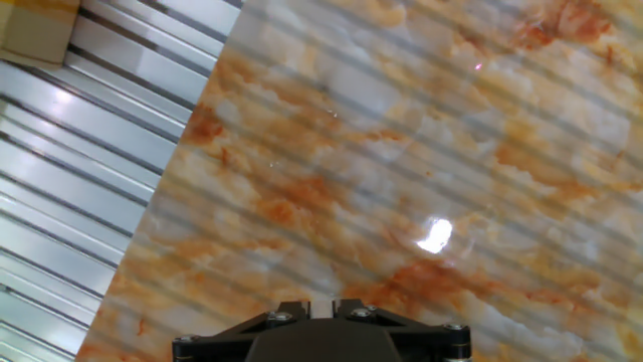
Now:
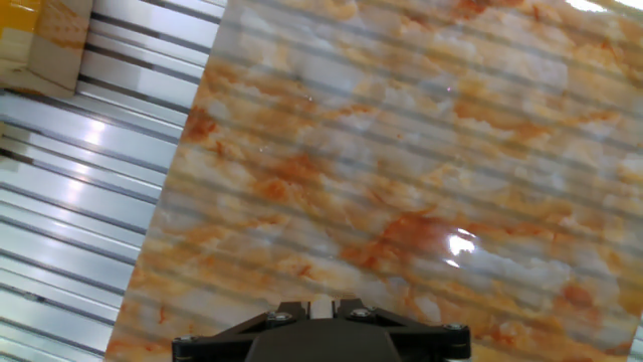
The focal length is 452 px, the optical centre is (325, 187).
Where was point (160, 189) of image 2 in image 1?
[152, 191]
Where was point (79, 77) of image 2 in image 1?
[69, 47]
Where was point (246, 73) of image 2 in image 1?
[265, 74]
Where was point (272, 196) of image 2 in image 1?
[277, 218]
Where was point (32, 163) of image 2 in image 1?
[10, 140]
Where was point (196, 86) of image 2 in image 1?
[205, 80]
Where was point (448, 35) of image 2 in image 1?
[505, 65]
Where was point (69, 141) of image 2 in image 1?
[53, 120]
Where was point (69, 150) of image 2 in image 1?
[50, 130]
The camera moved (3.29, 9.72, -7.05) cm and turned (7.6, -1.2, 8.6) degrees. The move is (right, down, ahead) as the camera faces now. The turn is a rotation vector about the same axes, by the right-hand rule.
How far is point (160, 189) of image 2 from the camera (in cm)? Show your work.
Match in image 1: (152, 191)
Lens distortion: small
With the camera's turn undone = (152, 191) rotated by (-7.6, 1.2, -8.6) degrees = (168, 276)
Parallax in y = 276 − 189 = 87 px
Pixels from centre = 276 − 187 = 89 px
Depth = (focal length × move down − pixels from centre × move ahead) ÷ parallax = (452 × 9.72 − 89 × (-7.05)) ÷ 87 = (4393.44 − (-627.45)) ÷ 87 = 5020.89 ÷ 87 = 57.7 cm
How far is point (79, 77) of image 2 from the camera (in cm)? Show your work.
Match in image 1: (69, 47)
Lens distortion: small
With the camera's turn undone = (69, 47) rotated by (-7.6, 1.2, -8.6) degrees = (75, 149)
Parallax in y = 149 − 77 = 72 px
Pixels from centre = 149 − 187 = -38 px
Depth = (focal length × move down − pixels from centre × move ahead) ÷ parallax = (452 × 9.72 − (-38) × (-7.05)) ÷ 72 = (4393.44 − 267.9) ÷ 72 = 4125.54 ÷ 72 = 57.3 cm
